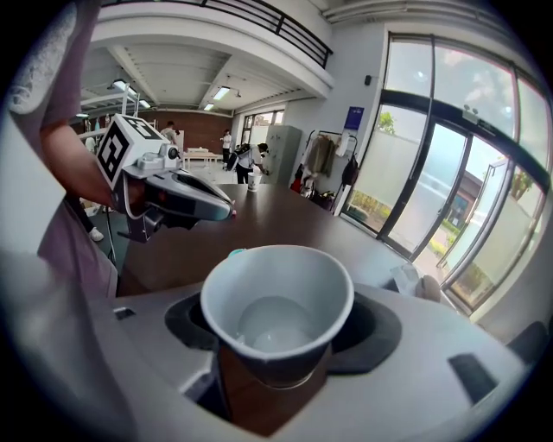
Input: Looking at this photo, is point (350, 162) farther from the camera than point (365, 231)?
Output: no
Input: How far away from the viewer does point (371, 158) sit?
Output: 2.02 m
Input: Point (321, 106) and point (234, 135): which one is nearer to the camera?
Output: point (321, 106)
